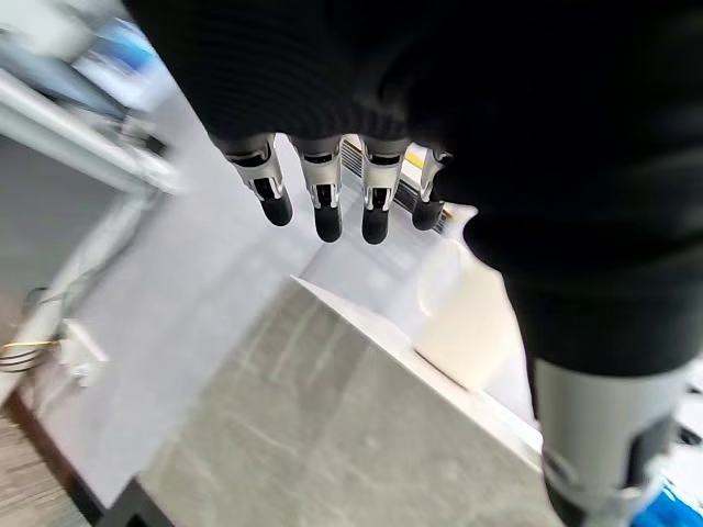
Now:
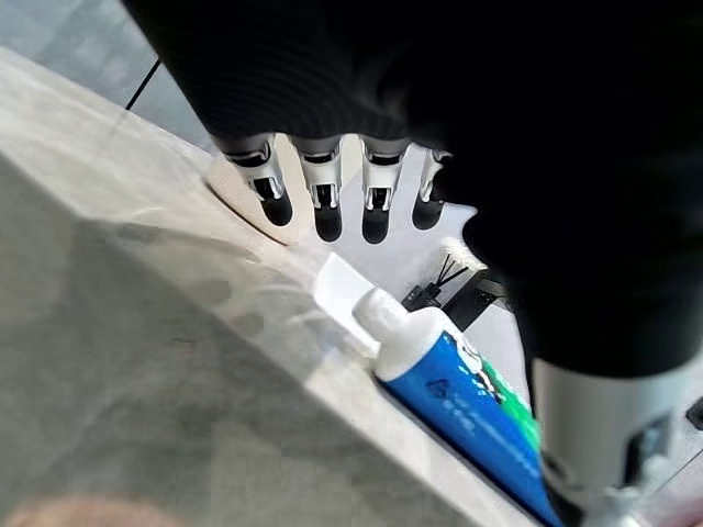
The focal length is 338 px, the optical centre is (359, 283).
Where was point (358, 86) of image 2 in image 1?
on the gripper
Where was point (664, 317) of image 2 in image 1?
on the gripper
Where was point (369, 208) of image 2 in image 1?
on the gripper
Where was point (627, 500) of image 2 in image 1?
on the gripper
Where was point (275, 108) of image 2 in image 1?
on the gripper
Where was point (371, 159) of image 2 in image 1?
on the gripper
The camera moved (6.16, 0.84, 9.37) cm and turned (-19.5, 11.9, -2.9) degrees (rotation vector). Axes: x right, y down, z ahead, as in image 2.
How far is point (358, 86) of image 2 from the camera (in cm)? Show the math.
Same point in image 1: it moves with the camera, so can't triangulate
Depth ≈ 6.5 cm
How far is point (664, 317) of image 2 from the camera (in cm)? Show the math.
Same point in image 1: it moves with the camera, so can't triangulate
Depth ≈ 4.3 cm
